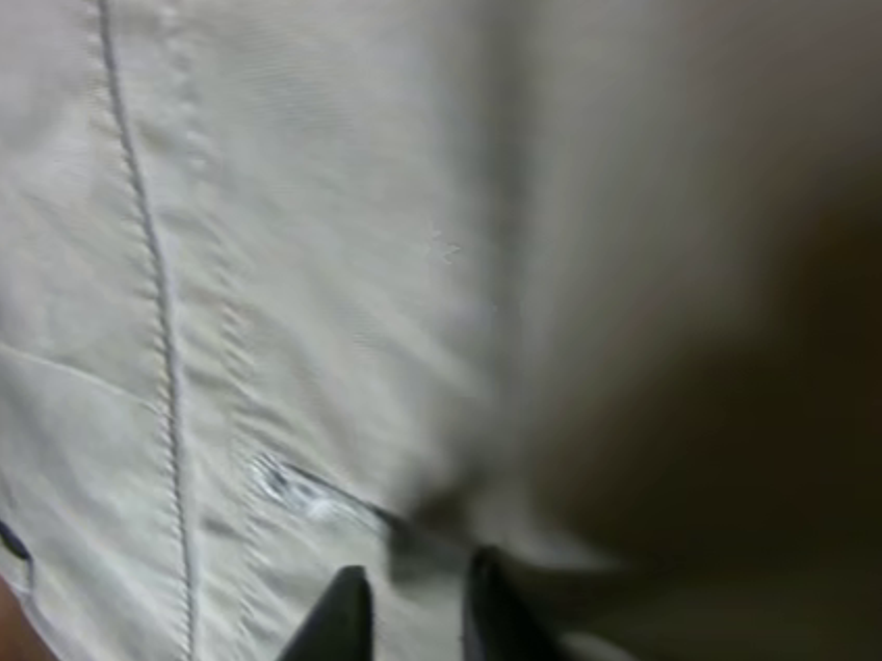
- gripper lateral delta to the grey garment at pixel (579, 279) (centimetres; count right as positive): 2
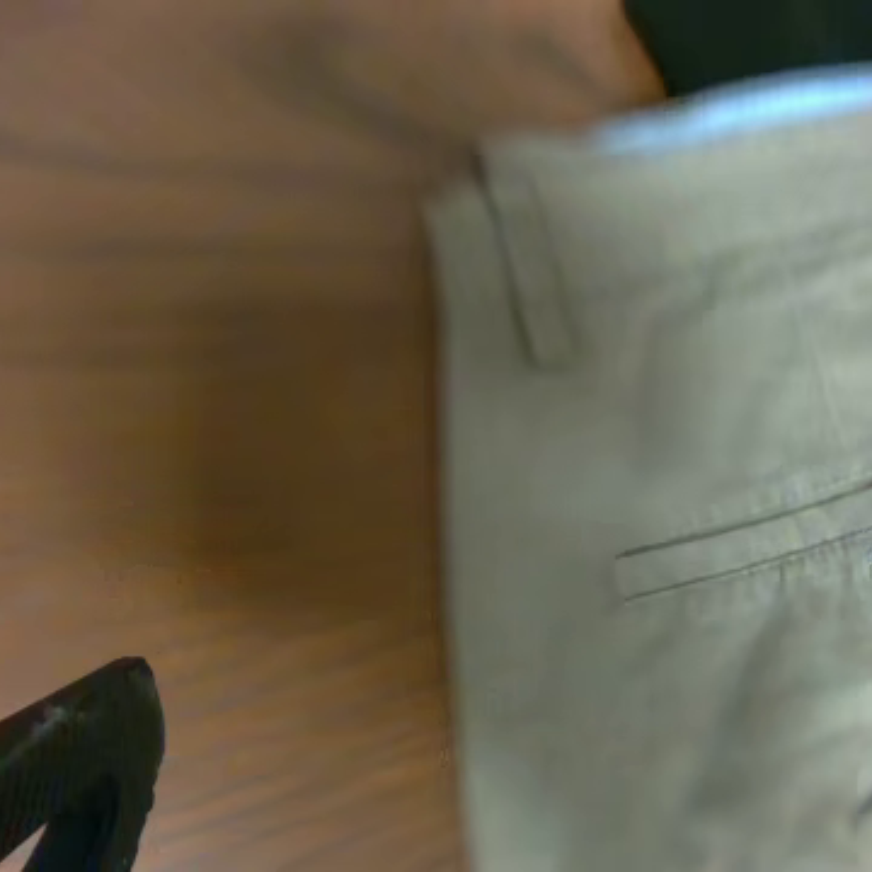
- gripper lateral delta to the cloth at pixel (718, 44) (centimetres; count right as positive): 5
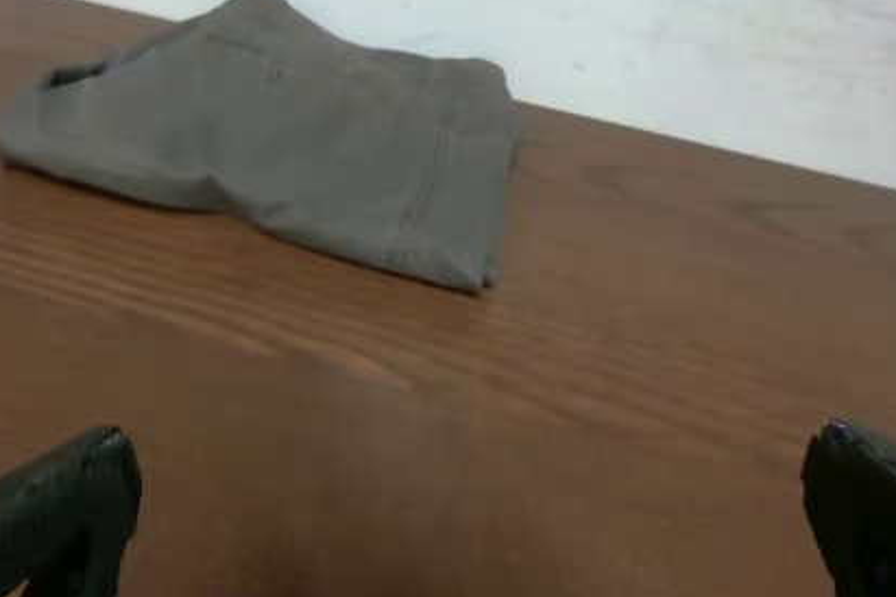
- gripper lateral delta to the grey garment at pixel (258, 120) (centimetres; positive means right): -13
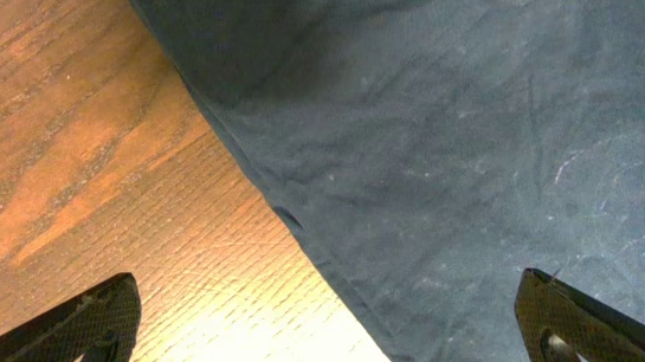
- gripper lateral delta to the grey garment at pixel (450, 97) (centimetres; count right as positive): 7
